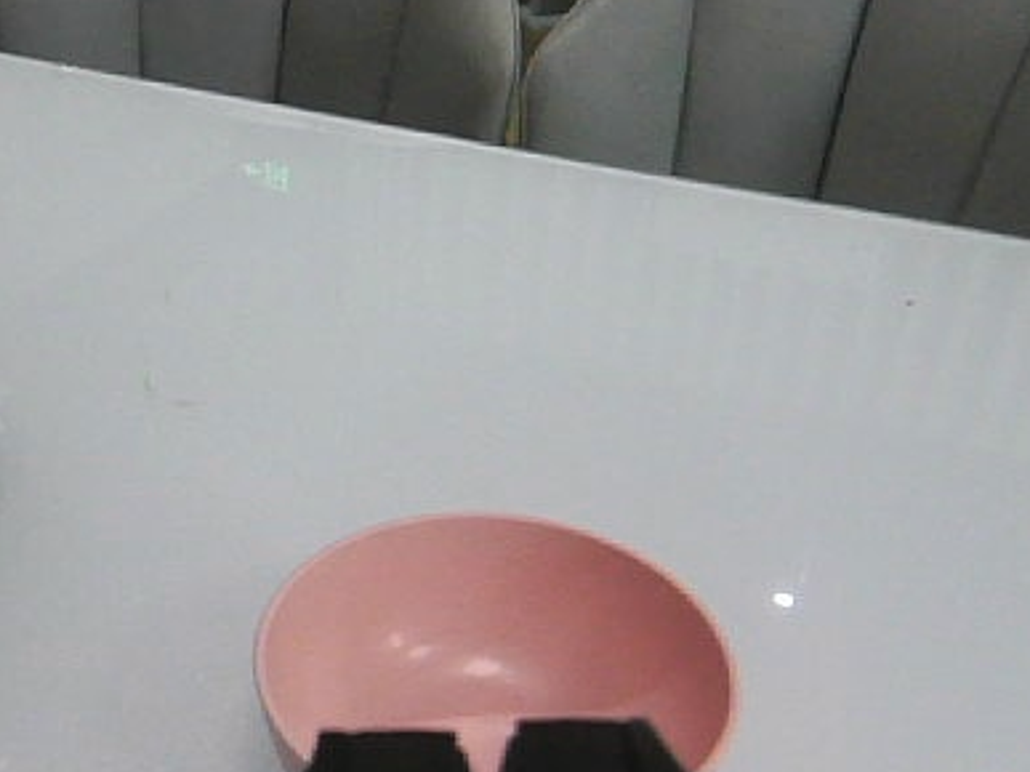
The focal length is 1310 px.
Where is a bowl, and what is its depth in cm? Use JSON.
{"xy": [453, 624], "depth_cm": 42.6}
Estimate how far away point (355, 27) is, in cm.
116.1
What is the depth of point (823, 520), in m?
0.54
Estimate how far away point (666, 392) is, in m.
0.62
